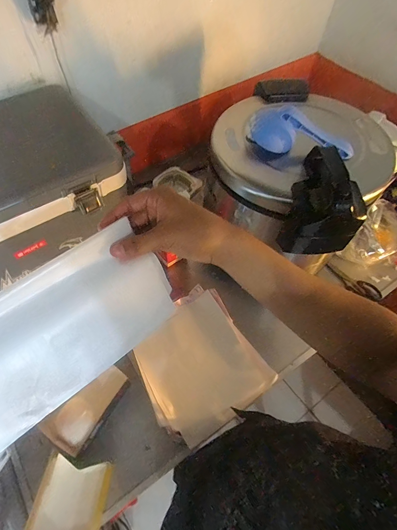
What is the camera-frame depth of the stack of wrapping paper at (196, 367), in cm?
72.0
